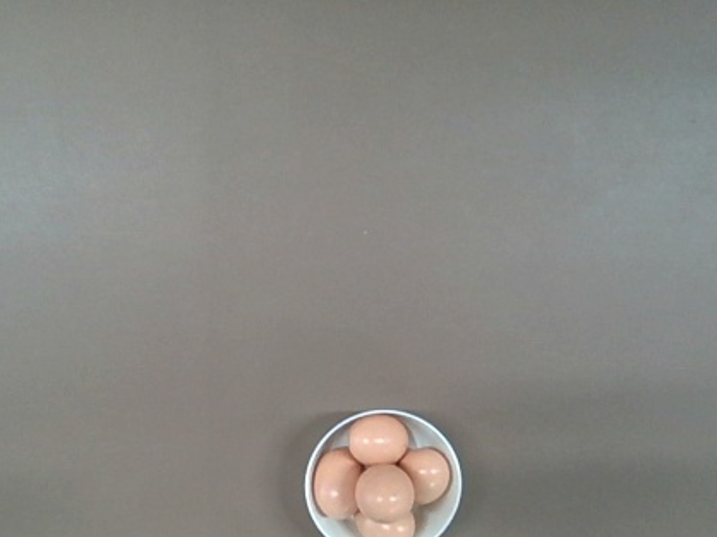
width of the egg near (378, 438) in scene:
4.6 cm
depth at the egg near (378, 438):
49.6 cm
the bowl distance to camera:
51.5 cm
